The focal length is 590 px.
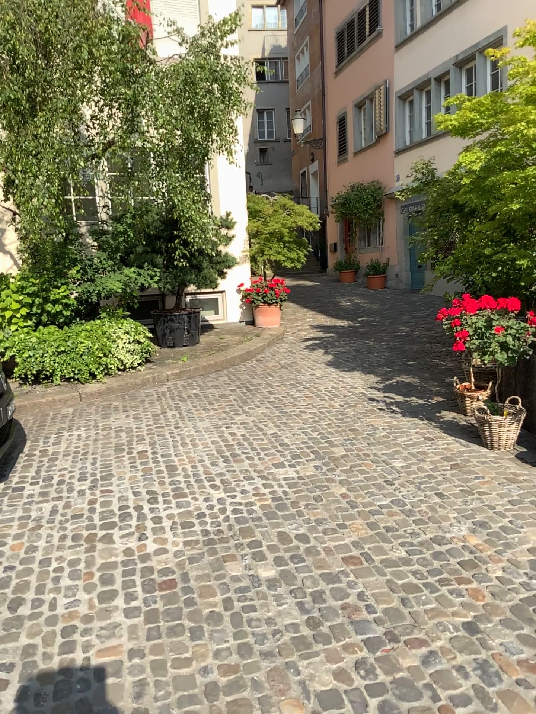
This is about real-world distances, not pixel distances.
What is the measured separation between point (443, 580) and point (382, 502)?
2.79 ft

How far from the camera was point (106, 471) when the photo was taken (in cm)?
412

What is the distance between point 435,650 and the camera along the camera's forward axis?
223cm

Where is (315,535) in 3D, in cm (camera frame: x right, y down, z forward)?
(24, 95, 313)

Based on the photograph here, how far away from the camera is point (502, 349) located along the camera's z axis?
4480mm

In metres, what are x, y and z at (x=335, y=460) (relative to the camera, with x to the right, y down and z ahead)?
(0.47, 0.75, 4.21)

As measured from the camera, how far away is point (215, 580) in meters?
2.73

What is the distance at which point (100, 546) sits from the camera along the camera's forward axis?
121 inches

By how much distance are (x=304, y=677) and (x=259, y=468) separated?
80.2 inches

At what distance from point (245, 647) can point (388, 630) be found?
56cm

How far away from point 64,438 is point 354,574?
3082mm

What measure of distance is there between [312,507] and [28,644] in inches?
65.9

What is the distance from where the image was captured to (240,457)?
4340 mm

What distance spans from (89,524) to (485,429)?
2.83 meters

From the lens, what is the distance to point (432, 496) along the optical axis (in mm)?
3553

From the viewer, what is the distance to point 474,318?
4.35 meters

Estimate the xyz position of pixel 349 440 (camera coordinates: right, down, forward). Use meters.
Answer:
(0.62, 0.67, 4.60)

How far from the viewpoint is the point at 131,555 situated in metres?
2.97
